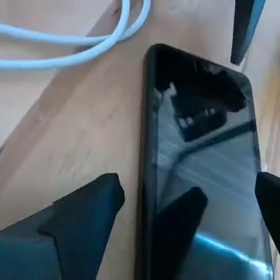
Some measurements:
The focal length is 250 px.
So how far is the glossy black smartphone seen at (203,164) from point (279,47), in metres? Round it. 0.13 m
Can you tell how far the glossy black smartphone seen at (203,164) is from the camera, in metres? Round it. 0.12 m
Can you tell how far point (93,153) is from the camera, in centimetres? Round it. 10 cm
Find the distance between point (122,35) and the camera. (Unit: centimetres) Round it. 12 cm
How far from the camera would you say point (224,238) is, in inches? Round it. 4 in
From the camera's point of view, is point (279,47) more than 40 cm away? nope
